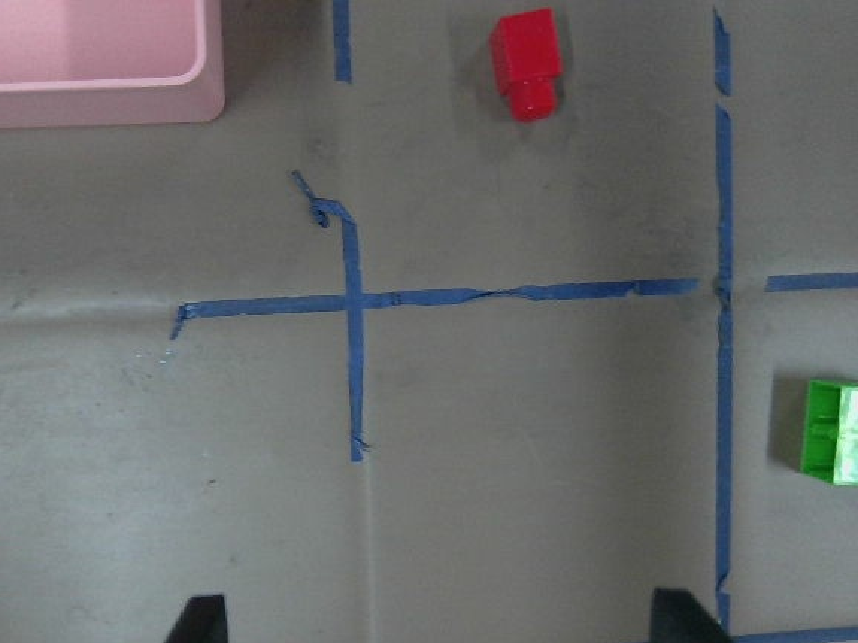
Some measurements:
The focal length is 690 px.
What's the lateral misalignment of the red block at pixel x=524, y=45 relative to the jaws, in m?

Maybe 0.068 m to the right.

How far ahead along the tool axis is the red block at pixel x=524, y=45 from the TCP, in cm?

26.2 cm in the pointing direction.

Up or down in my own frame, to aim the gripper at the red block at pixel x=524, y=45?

Shift up.

